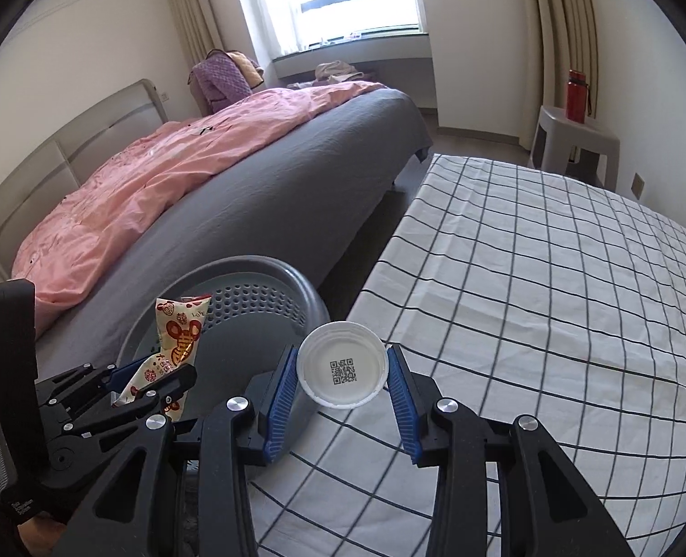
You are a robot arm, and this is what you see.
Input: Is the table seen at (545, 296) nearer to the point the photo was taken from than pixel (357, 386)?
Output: No
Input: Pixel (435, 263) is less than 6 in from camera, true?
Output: No
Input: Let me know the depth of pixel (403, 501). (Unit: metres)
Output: Approx. 0.139 m
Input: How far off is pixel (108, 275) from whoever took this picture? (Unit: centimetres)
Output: Approx. 34.2 cm
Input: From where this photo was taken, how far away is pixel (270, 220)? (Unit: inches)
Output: Approx. 18.5 in
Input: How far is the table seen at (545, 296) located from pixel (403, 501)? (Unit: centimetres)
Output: Approx. 22.5 cm
